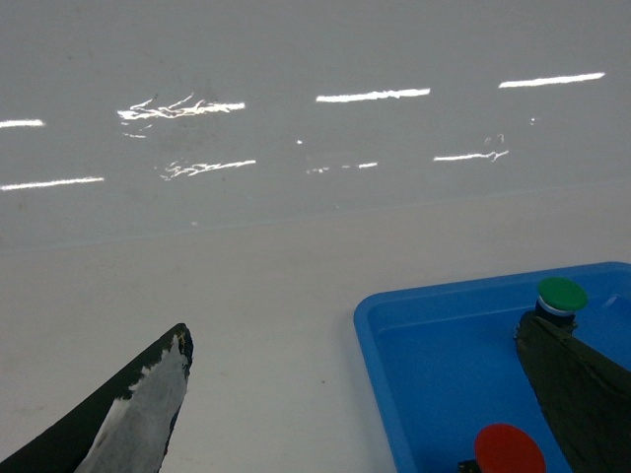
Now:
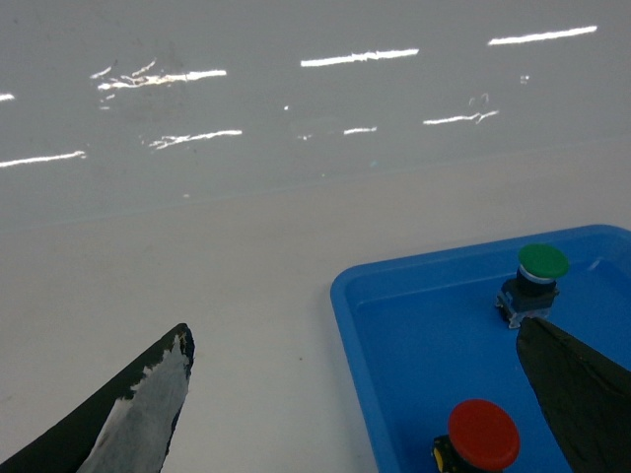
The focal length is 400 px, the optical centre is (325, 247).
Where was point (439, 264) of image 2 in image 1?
[459, 294]
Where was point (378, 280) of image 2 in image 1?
[399, 307]
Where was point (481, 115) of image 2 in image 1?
[496, 154]
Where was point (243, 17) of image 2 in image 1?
[276, 57]
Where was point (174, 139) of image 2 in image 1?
[204, 167]
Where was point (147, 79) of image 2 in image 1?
[183, 111]
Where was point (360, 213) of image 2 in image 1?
[380, 243]
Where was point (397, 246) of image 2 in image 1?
[417, 276]
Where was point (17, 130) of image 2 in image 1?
[61, 154]
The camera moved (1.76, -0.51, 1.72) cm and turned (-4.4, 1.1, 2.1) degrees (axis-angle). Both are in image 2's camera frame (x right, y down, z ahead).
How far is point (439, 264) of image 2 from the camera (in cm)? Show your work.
Match in image 1: (459, 294)
Lens distortion: small
With the camera's turn undone = (459, 294) rotated by (4.4, -1.1, -2.1) degrees = (451, 258)
Disparity in x = 451 - 439 = 12 px
Pixels from centre = 451 - 325 = 126 px
Depth = (focal length × move right - pixels from centre × move ahead) / disparity = (400 × 1.76 - 126 × 1.72) / 12 = (704 - 216.72) / 12 = 487.28 / 12 = 40.6 cm
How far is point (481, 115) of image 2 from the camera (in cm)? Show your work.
Match in image 1: (496, 154)
Lens distortion: small
With the camera's turn undone = (496, 154) rotated by (4.4, -1.1, -2.1) degrees = (486, 116)
Disparity in x = 486 - 481 = 5 px, too small to triangulate
Depth by eye ≈ 60.2 cm
